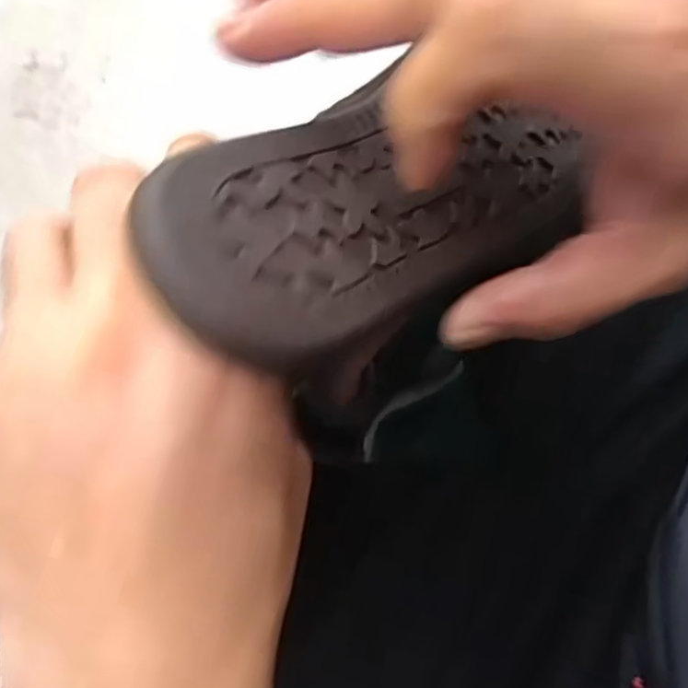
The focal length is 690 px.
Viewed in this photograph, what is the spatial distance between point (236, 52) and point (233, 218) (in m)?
0.050

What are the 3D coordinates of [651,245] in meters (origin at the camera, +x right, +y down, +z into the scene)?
(0.082, -0.027, 0.192)

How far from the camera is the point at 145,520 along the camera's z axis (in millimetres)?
146

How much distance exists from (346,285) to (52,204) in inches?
7.83

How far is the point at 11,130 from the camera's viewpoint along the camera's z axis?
31.9 centimetres

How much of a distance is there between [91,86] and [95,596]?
27.2cm

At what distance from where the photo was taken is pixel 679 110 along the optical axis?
0.162m

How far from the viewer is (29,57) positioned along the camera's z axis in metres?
0.329

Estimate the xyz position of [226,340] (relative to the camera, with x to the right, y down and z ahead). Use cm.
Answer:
(-2.6, -0.1, 14.9)

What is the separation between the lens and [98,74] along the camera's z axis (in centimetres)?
33.4

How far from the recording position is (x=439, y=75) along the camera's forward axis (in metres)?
0.150

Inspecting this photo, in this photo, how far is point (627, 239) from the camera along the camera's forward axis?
0.192 metres

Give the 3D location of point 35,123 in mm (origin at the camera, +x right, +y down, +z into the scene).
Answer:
(-151, -107, 322)

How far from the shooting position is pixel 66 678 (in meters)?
0.142

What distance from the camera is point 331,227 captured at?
7.24 inches
